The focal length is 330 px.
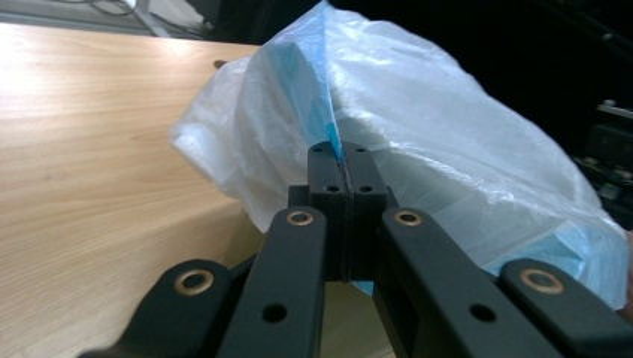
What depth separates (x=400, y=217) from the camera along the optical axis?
0.252ft

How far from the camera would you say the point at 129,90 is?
38.2cm

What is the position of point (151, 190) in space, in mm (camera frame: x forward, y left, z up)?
(297, 152, -10)

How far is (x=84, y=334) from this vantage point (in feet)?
0.649

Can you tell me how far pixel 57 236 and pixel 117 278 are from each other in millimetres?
52

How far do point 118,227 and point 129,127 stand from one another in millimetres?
130

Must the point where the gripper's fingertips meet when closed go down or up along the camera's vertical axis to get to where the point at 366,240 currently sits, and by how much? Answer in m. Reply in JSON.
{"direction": "down", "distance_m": 0.022}

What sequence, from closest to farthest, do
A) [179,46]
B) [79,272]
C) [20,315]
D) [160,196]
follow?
[20,315] → [79,272] → [160,196] → [179,46]

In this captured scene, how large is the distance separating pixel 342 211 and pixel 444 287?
3.6 centimetres

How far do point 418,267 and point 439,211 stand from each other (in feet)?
0.248

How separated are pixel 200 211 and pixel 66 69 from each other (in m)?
0.231

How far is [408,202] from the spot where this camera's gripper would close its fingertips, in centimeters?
4.7

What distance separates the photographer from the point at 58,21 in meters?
1.452

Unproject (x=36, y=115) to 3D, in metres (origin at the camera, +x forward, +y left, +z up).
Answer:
(0.294, 0.256, 0.058)

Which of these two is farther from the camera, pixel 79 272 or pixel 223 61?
pixel 223 61

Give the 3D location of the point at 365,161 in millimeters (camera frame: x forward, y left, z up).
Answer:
(104, -16, 6)

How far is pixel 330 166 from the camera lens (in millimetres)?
101

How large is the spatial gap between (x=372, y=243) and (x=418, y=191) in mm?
51

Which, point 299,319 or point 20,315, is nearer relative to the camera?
point 299,319

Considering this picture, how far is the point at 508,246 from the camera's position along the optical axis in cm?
11.9

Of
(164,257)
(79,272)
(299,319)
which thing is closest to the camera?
(299,319)

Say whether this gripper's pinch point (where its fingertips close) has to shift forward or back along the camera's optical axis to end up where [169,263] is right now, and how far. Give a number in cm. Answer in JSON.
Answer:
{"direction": "forward", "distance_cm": 14.8}

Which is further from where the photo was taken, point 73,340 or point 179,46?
point 179,46

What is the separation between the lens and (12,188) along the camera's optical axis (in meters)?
0.239

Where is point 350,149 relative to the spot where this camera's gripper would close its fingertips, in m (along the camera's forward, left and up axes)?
(0.009, -0.007, 0.006)

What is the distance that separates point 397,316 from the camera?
0.072 metres

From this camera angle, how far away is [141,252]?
0.251 metres
